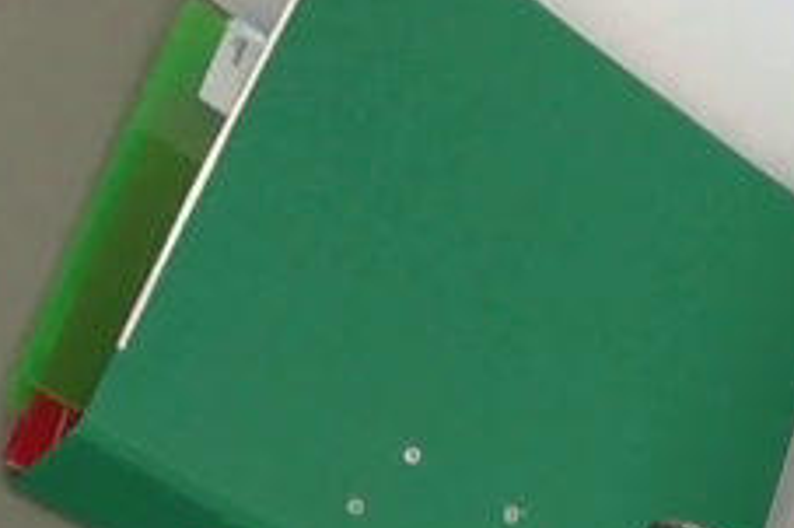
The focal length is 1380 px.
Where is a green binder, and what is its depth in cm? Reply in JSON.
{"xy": [410, 326], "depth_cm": 57.2}
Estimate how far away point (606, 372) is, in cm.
61.0
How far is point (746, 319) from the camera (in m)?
0.65
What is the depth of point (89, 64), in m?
0.67
